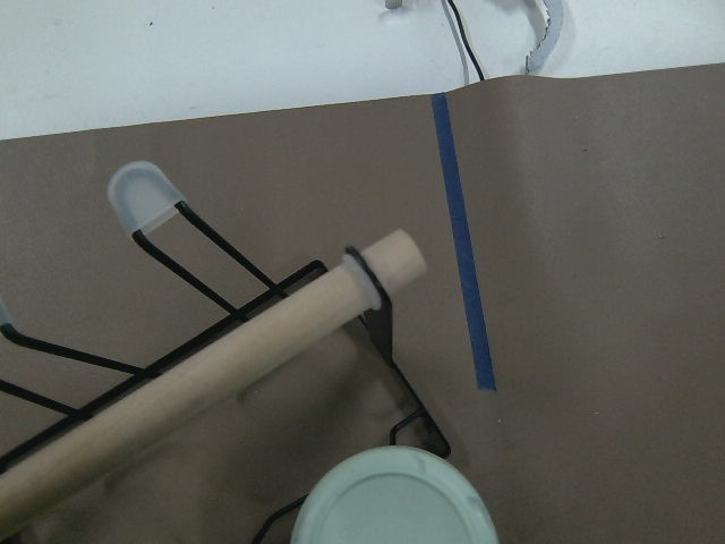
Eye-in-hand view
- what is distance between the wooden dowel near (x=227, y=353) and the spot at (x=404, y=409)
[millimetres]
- I'd say 188mm.
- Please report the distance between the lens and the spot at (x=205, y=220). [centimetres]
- About 33.6cm from the camera.
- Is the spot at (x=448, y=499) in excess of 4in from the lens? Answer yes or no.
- Yes
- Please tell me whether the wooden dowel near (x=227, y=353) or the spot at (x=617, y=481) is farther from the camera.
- The farther one is the spot at (x=617, y=481).
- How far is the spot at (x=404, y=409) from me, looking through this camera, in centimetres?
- 30.0cm or so.
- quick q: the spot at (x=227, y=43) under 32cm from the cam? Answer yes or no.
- No
